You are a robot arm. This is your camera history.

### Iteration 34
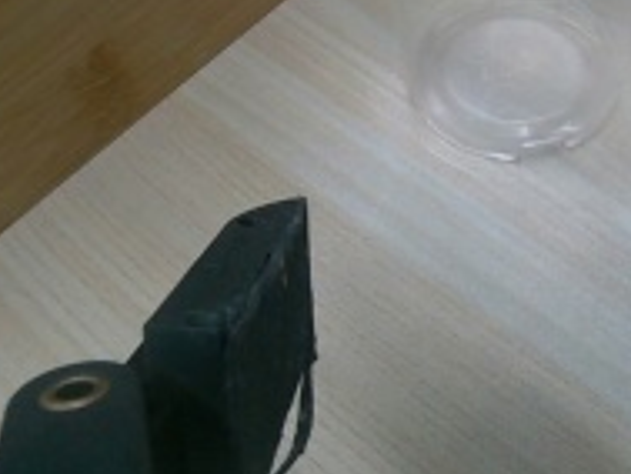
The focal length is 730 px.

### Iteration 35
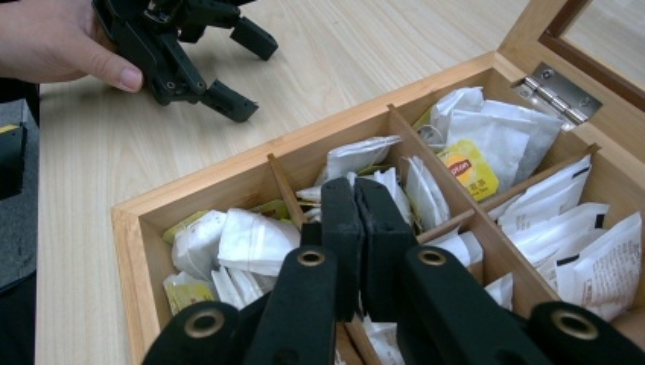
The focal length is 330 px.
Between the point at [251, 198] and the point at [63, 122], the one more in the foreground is the point at [251, 198].

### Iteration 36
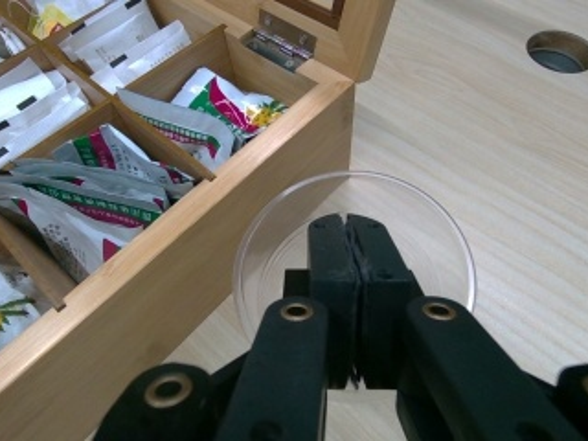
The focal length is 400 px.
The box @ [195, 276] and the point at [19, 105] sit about 13 centimetres from each other.
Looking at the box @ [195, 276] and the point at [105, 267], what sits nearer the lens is the point at [105, 267].
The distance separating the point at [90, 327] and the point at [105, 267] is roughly 2 centimetres.

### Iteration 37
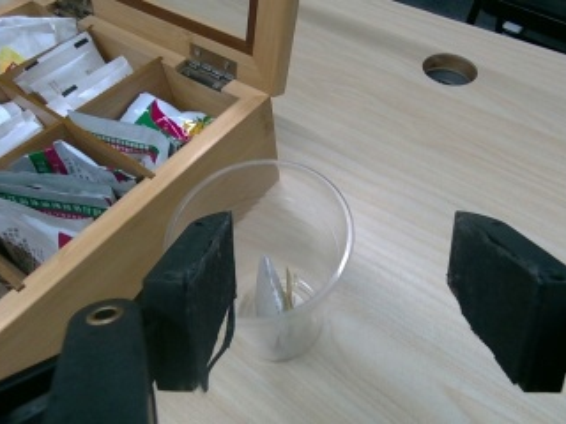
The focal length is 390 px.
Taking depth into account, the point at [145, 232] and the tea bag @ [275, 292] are 7 centimetres apart.
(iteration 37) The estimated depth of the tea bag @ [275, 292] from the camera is 17 centimetres.
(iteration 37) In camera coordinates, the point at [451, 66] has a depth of 36 centimetres.
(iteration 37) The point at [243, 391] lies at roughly 20 centimetres from the camera.
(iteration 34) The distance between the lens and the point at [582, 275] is 14 centimetres.
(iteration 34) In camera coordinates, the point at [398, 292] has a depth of 14 centimetres.
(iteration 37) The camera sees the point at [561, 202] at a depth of 25 centimetres.
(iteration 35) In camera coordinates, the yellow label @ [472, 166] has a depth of 17 centimetres.
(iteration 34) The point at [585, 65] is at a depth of 13 centimetres.
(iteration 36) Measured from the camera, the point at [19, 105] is 21 centimetres away.
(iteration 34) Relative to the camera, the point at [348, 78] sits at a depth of 17 centimetres.
